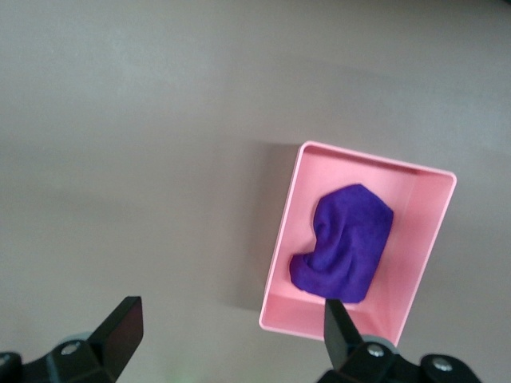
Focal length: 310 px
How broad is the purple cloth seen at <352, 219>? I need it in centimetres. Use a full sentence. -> The purple cloth seen at <352, 219> is approximately 13.5 centimetres in width.
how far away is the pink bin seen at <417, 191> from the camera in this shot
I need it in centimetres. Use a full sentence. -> Measured from the camera, the pink bin seen at <417, 191> is 55.1 centimetres away.
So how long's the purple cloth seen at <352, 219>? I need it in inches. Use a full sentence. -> Based on the photo, the length of the purple cloth seen at <352, 219> is estimated at 8.7 inches.
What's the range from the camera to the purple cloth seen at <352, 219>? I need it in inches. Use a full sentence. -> Relative to the camera, the purple cloth seen at <352, 219> sits at a depth of 22.5 inches.
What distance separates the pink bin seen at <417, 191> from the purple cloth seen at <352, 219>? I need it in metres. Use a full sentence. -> The vector from the pink bin seen at <417, 191> to the purple cloth seen at <352, 219> has a length of 0.124 metres.
